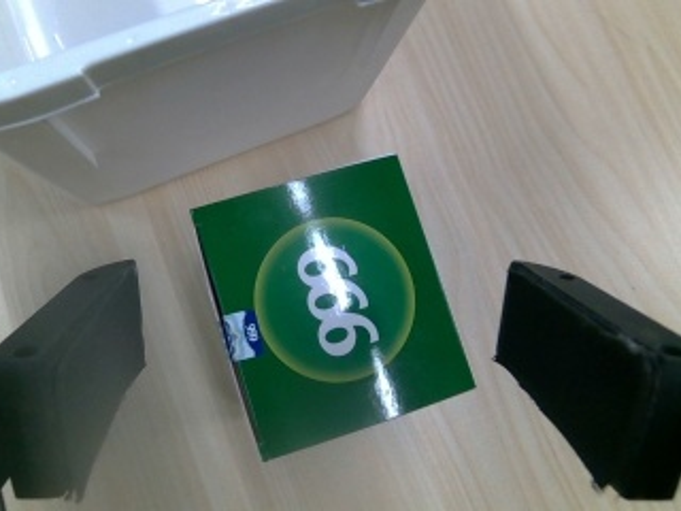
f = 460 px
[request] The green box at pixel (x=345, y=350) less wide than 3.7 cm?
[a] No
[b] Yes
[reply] a
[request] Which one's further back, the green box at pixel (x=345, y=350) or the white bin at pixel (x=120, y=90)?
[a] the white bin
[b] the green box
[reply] b
